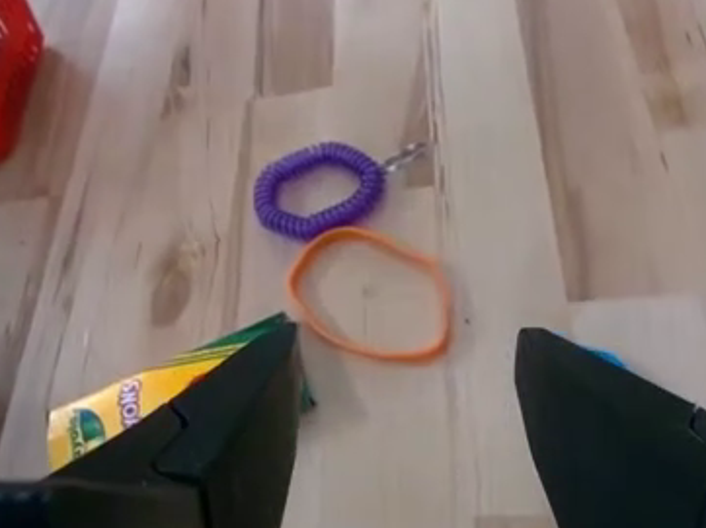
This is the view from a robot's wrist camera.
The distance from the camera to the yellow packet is 23.0 cm.
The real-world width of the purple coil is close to 5.6 cm.
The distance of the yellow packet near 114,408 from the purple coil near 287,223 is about 9.7 cm.
